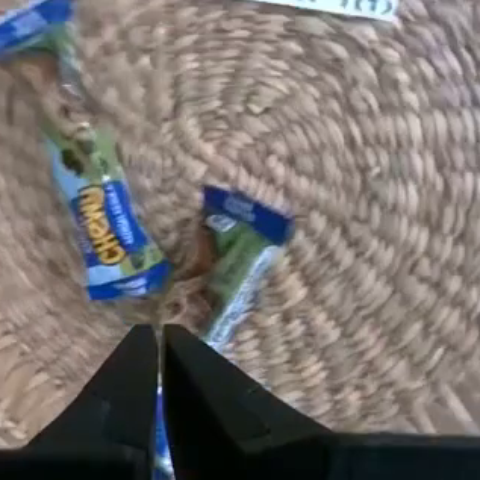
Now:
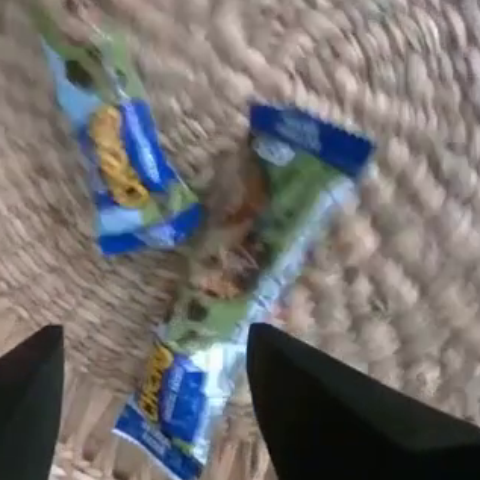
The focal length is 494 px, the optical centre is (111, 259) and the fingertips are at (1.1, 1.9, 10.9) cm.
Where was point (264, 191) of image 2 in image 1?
[213, 252]
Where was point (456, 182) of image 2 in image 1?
[362, 245]
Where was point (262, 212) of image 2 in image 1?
[212, 269]
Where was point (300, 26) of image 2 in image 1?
[240, 126]
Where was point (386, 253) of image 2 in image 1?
[313, 299]
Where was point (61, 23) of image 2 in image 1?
[57, 123]
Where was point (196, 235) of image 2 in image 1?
[163, 285]
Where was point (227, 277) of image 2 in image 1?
[188, 319]
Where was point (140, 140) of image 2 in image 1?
[118, 211]
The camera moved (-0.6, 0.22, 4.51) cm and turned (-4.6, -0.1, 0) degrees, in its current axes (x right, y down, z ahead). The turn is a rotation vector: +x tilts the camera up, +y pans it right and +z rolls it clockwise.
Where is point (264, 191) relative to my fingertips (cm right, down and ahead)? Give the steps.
In image 1: (213, 252)
Lens distortion: small
Corrected for the turn = (213, 252) rotated by (4.6, 0.1, 0) degrees = (214, 212)
Disparity in x = 214 - 264 = -50 px
Pixels from centre = 214 - 111 = 103 px
Depth = (focal length * move right - pixels from centre * move ahead) / disparity = (494 * (-0.6) - 103 * 4.51) / (-50) = (-296.4 - 464.53) / (-50) = -760.93 / (-50) = 15.2 cm
Right of the camera = (x - centre x) * depth / focal length = (264 - 111) * 15.2 / 494 = 4.7 cm
Down from the camera = (y - centre y) * depth / focal length = (191 - 259) * 15.2 / 494 = -2.1 cm
Offset = (right, down, depth) - fingertips = (4.7, -2.1, 15.2) - (1.1, 1.9, 10.9) = (3.6, -4.0, 4.3) cm
Is that point where the fingertips would close? no
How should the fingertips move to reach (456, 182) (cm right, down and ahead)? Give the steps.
In image 1: (362, 245)
Lens distortion: small
Corrected for the turn = (362, 245) rotated by (4.6, 0.1, 0) degrees = (364, 205)
Disparity in x = 364 - 456 = -92 px
Pixels from centre = 364 - 111 = 253 px
Depth = (focal length * move right - pixels from centre * move ahead) / disparity = (494 * (-0.6) - 253 * 4.51) / (-92) = (-296.4 - 1141.03) / (-92) = -1437.43 / (-92) = 15.6 cm
Right of the camera = (x - centre x) * depth / focal length = (456 - 111) * 15.6 / 494 = 10.9 cm
Down from the camera = (y - centre y) * depth / focal length = (182 - 259) * 15.6 / 494 = -2.4 cm
Offset = (right, down, depth) - fingertips = (10.9, -2.4, 15.6) - (1.1, 1.9, 10.9) = (9.8, -4.3, 4.7) cm
Is that point where the fingertips would close? no
